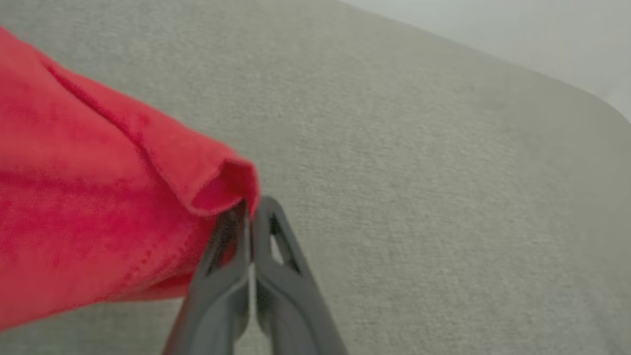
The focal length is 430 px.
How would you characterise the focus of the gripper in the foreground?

Somewhat soft and blurred.

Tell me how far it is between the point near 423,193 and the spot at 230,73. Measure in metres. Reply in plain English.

Around 0.117 m.

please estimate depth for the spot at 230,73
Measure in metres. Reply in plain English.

Looks like 0.211 m.

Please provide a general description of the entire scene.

A piece of bright red fabric extends in from the left, with its folded tip at the jaws of a dark gripper that reaches up from the bottom edge. Behind them is a plain grey, textured surface with a curved edge. A paler area is visible beyond that edge in the upper right.

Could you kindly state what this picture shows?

The picture shows a dark gripper with its tips at the corner of a red cloth, above a grey textured surface.

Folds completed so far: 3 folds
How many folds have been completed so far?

A total of 3 folds have been completed so far.

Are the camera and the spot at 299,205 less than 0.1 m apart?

no

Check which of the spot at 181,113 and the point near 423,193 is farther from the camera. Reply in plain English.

The point near 423,193 is farther.

